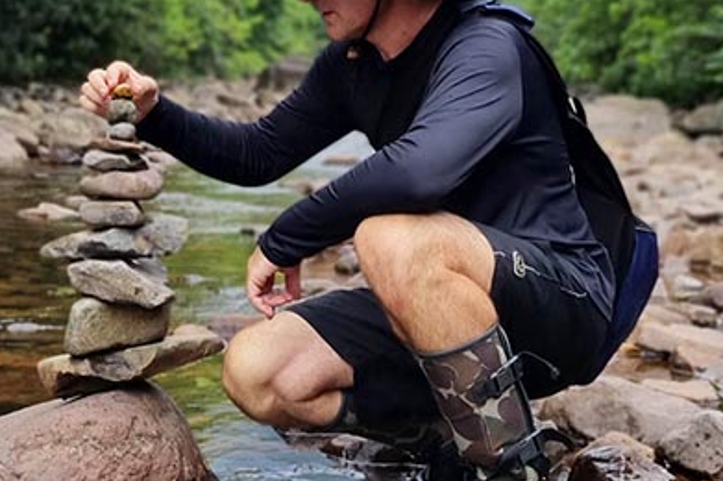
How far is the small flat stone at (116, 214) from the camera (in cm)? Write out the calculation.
Endpoints: (78, 214), (145, 214)
Actual size ≈ 18.6 cm
Apparent size = 145 - 78 = 67 px
Focal length ≈ 1340 px
Depth = focal length * actual size / apparent size = 1340 * 18.6 / 67 = 372.0 cm
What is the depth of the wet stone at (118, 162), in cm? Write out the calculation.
Endpoints: (81, 160), (147, 163)
Actual size ≈ 18.2 cm
Apparent size = sqrt((147 - 81)^2 + (163 - 160)^2) = 66 px
Depth = focal length * actual size / apparent size = 1340 * 18.2 / 66 = 369.5 cm
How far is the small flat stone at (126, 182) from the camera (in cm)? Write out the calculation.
Endpoints: (79, 190), (163, 183)
Actual size ≈ 23.3 cm
Apparent size = sqrt((163 - 79)^2 + (190 - 183)^2) = 84 px
Depth = focal length * actual size / apparent size = 1340 * 23.3 / 84 = 371.7 cm
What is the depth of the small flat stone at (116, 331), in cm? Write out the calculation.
Endpoints: (65, 326), (166, 335)
Actual size ≈ 27.9 cm
Apparent size = sqrt((166 - 65)^2 + (335 - 326)^2) = 101 px
Depth = focal length * actual size / apparent size = 1340 * 27.9 / 101 = 370.2 cm
